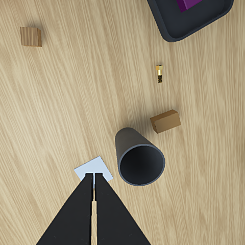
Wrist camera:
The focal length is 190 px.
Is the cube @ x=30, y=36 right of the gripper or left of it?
Easy: left.

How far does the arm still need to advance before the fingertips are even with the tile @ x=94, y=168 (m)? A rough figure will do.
0.23 meters.

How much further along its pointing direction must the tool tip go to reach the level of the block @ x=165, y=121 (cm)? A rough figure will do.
22 centimeters from the fingertips.

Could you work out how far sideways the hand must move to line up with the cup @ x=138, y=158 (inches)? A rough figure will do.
About 3 inches right, I think.

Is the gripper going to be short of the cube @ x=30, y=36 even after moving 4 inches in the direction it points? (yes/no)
yes

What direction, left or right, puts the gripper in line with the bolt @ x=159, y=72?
For the bolt @ x=159, y=72, it's right.

